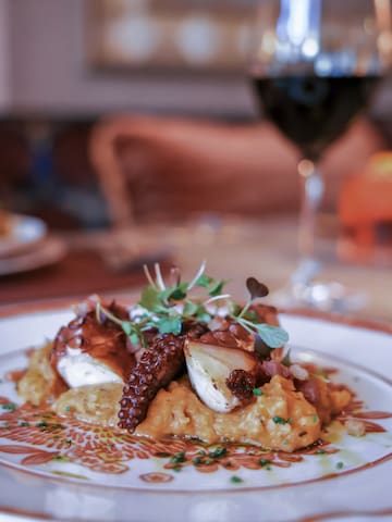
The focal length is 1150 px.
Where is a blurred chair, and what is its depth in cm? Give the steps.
Position in the image: (208, 168)
Edge pixels: (95, 168), (378, 146)
Apparent size = sqrt((378 - 95)**2 + (168 - 146)**2) = 284 px
True size ~ 40.2 cm
Distance from the camera = focal length * true size / apparent size = 1150 * 40.2 / 284 = 162.8 cm
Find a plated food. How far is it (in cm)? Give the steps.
Position in the image: (184, 369)
Edge pixels: (34, 352), (351, 395)
Apparent size = sqrt((351 - 34)**2 + (395 - 352)**2) = 320 px
True size ~ 16.0 cm
Distance from the camera = focal length * true size / apparent size = 1150 * 16.0 / 320 = 57.5 cm
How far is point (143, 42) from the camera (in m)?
1.993
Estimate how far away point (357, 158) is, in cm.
176.2
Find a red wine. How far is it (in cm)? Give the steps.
Position in the image: (313, 107)
Edge pixels: (264, 110), (366, 102)
Apparent size = sqrt((366 - 264)**2 + (110 - 102)**2) = 102 px
True size ~ 7.7 cm
Distance from the camera = focal length * true size / apparent size = 1150 * 7.7 / 102 = 86.8 cm
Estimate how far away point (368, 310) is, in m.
0.812
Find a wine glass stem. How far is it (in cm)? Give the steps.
Position in the image: (309, 211)
Edge pixels: (307, 277), (310, 161)
Apparent size = sqrt((310 - 307)**2 + (277 - 161)**2) = 116 px
True size ~ 9.3 cm
Distance from the camera = focal length * true size / apparent size = 1150 * 9.3 / 116 = 92.2 cm
